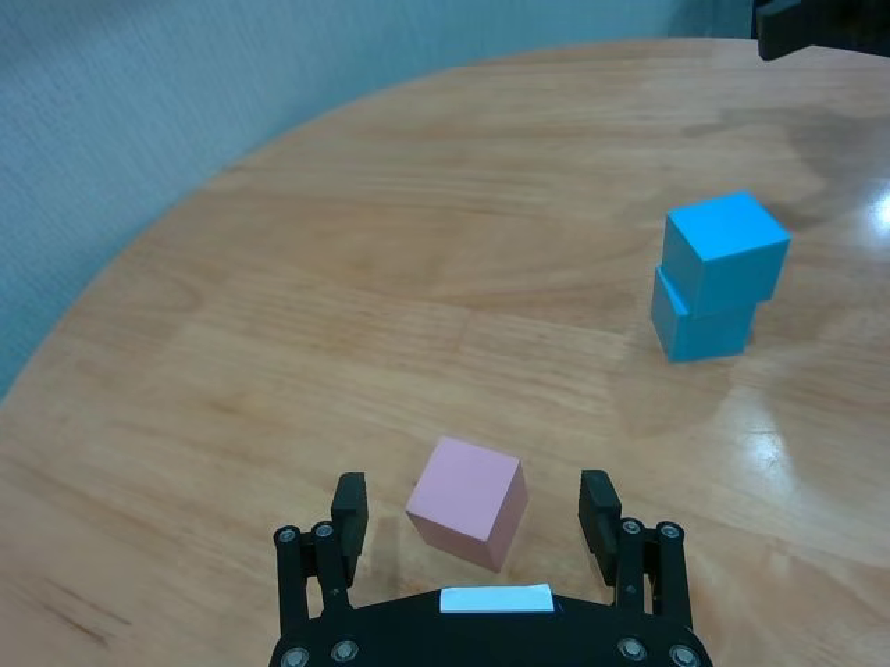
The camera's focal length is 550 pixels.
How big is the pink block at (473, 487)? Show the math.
True span ≈ 4.0 cm
Edge pixels: (448, 552), (489, 449)
Apparent span = √((489 − 448)² + (552 − 449)²) = 111 px
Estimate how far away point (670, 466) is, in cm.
20.1
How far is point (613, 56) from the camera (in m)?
0.423
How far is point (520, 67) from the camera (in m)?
0.446
